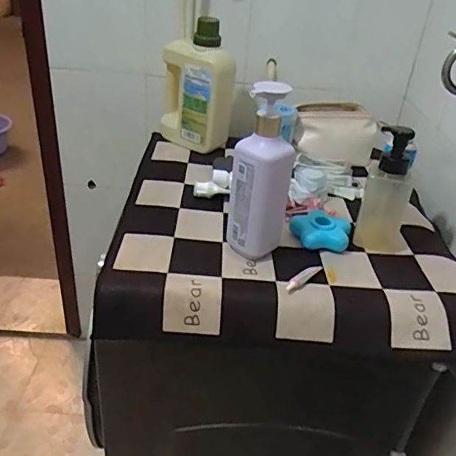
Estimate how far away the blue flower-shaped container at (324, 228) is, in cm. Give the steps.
Opposite edges: (289, 226), (350, 232)
True span ≈ 10.6 cm
Span in the image = √((350 - 289)² + (232 - 226)²) = 61 px
Focal length ≈ 470 px
Depth = focal length × true span / span in the image = 470 × 10.6 / 61 = 81.7 cm
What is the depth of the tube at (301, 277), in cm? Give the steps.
Opposite edges: (287, 291), (321, 266)
True span ≈ 6.4 cm
Span in the image = √((321 - 287)² + (291 - 266)²) = 42 px
Depth = focal length × true span / span in the image = 470 × 6.4 / 42 = 71.6 cm
